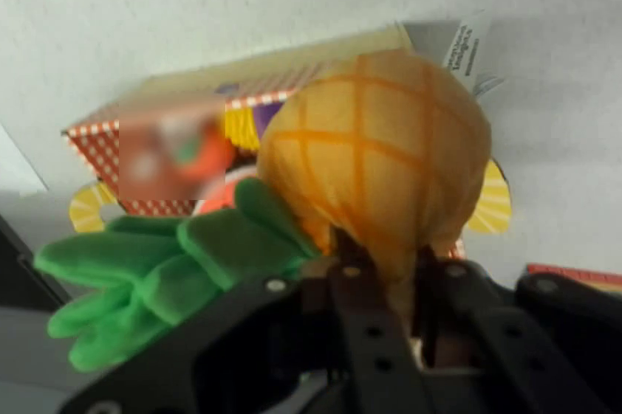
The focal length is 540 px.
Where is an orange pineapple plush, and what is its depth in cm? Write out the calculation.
Position in the image: (374, 158)
Edge pixels: (318, 245), (455, 80)
Span in pixels = √((455 - 318)² + (245 - 80)²) = 214 px
Actual span ≈ 6.4 cm
Distance from the camera = focal length × actual span / span in pixels = 540 × 6.4 / 214 = 16.1 cm
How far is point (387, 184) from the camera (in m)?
0.147
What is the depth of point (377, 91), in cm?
15.5
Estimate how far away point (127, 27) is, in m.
0.441
